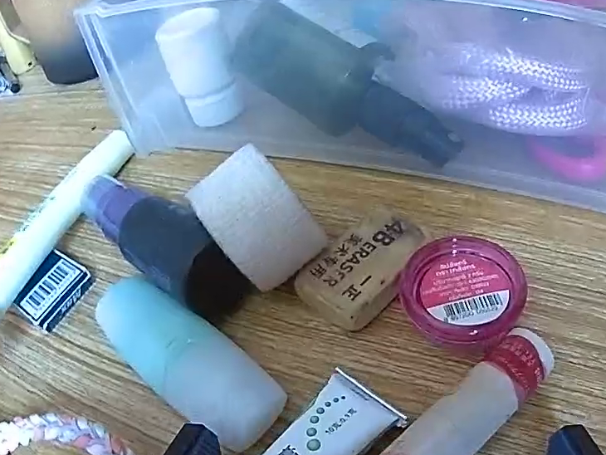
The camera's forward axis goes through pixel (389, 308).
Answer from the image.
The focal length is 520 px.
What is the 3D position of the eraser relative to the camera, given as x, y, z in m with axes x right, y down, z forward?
-0.005, -0.009, 0.146
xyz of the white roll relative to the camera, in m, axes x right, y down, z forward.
-0.032, -0.020, 0.131
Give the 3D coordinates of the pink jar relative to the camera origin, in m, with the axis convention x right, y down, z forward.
0.023, -0.004, 0.141
